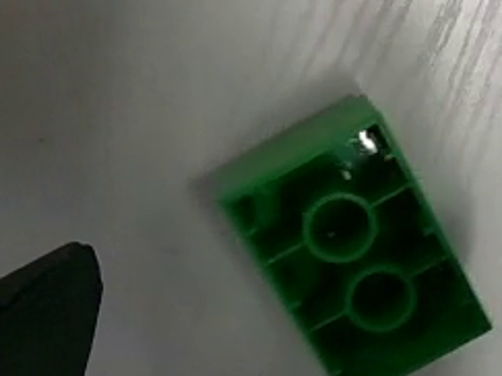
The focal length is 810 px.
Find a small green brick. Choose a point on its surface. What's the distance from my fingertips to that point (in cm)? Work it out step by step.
Where the fingertips would meet: at (301, 265), depth ≈ 14.9 cm
Small green brick: at (331, 215), depth ≈ 14.8 cm
Forward = object depth - fingertip depth = 14.8 - 14.9 = -0.1 cm
Right of the fingertips ≈ 0.6 cm
Down from the fingertips ≈ -0.9 cm
Distance = √(forward² + right² + down²) = √((-0.1)² + 0.6² + (-0.9)²) = 1.1 cm
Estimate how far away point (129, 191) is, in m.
0.160
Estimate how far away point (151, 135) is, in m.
0.157
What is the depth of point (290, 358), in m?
0.174
